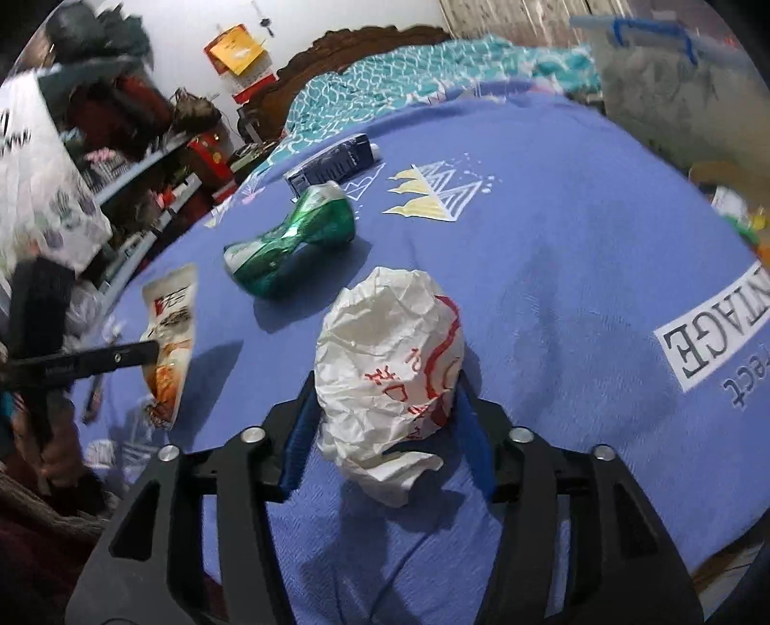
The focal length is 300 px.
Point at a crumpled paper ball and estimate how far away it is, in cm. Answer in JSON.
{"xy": [390, 370], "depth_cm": 9.9}
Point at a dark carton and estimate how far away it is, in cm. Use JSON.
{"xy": [332, 166], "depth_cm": 35.6}
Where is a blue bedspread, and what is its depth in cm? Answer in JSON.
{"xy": [553, 269], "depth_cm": 15.2}
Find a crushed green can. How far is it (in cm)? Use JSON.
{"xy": [293, 245], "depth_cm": 18.8}
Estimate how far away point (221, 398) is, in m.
0.186
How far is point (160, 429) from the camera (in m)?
0.188
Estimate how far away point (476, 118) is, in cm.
38.5
